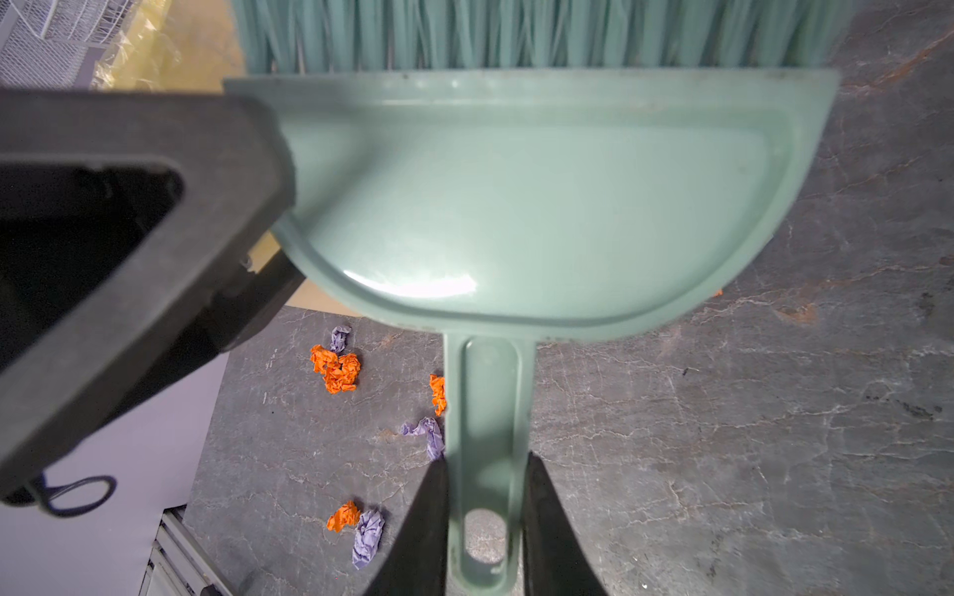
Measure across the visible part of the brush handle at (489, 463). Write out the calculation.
Real size ~ 2.0 cm
Edge pixels: (447, 463), (526, 463)
Size in pixels = 526 - 447 = 79 px
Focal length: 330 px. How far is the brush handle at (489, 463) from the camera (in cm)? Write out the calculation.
Distance = focal length * real size / size in pixels = 330 * 2.0 / 79 = 8.4 cm
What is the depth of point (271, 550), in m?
0.44
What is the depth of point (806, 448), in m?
0.20
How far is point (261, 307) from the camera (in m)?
0.11
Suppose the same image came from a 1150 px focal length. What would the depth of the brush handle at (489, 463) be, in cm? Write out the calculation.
Distance = focal length * real size / size in pixels = 1150 * 2.0 / 79 = 29.1 cm
